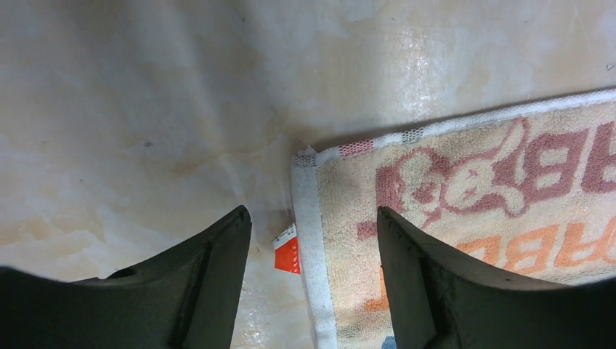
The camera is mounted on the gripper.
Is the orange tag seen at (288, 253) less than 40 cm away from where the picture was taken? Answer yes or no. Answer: Yes
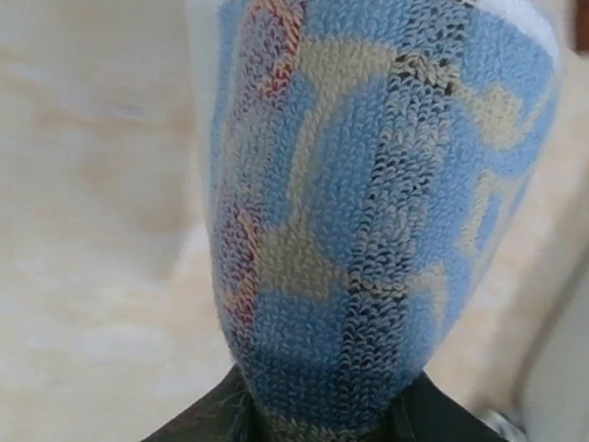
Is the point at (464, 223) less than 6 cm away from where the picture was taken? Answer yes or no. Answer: No
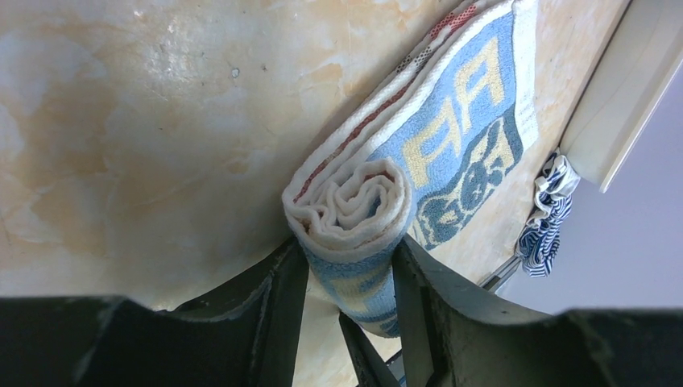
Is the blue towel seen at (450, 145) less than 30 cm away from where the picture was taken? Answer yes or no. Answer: Yes
